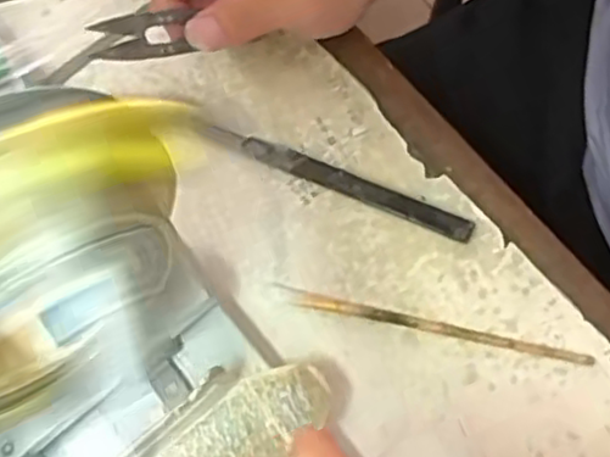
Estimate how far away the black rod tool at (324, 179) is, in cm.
40.4
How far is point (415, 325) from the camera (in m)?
0.368
